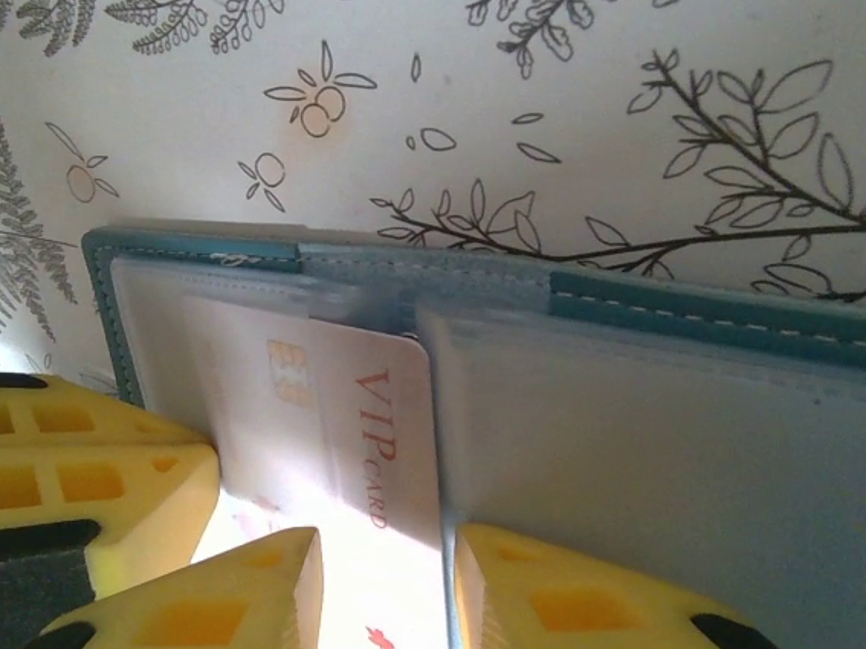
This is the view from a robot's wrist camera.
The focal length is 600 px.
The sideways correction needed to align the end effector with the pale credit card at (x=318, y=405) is 1.1 cm to the left.
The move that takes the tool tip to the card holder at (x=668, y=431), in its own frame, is 3.4 cm to the right, 3.0 cm up and 1.0 cm back.
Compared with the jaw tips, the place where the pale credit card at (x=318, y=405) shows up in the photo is higher.
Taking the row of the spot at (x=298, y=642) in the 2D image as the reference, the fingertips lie above it.
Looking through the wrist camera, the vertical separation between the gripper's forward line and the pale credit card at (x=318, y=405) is 1.8 cm up.
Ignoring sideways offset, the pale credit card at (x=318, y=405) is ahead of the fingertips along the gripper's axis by 1.4 cm.
